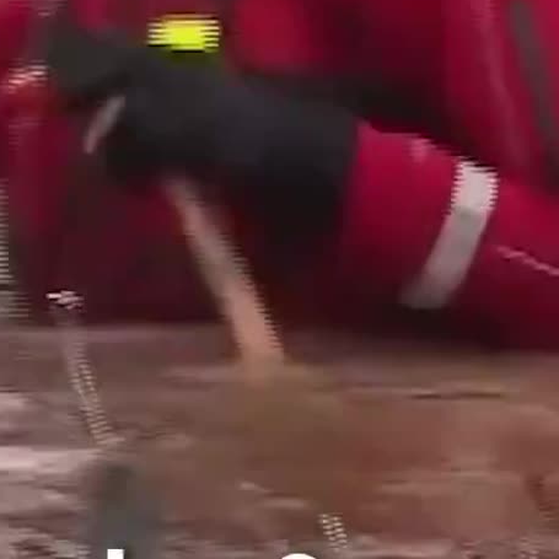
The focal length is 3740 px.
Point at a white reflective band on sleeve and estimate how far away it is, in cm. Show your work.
Pixel: (456, 238)
Opposite edges: (424, 308), (485, 168)
Span in pixels = sqrt((485 - 424)^2 + (308 - 168)^2) = 153 px
Physical span ≈ 10.4 cm
Distance = focal length * physical span / span in pixels = 3740 * 10.4 / 153 = 254.2 cm
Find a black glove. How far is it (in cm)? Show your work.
Pixel: (205, 123)
Opposite edges: (46, 57), (344, 179)
Span in pixels = sqrt((344 - 46)^2 + (179 - 57)^2) = 322 px
Physical span ≈ 21.3 cm
Distance = focal length * physical span / span in pixels = 3740 * 21.3 / 322 = 247.4 cm
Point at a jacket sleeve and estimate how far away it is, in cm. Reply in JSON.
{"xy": [543, 87], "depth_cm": 257.4}
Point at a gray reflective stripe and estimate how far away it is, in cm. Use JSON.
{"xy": [539, 87], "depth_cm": 257.5}
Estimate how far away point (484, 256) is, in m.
2.545
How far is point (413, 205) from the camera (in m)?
2.526
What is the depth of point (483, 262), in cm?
254.2
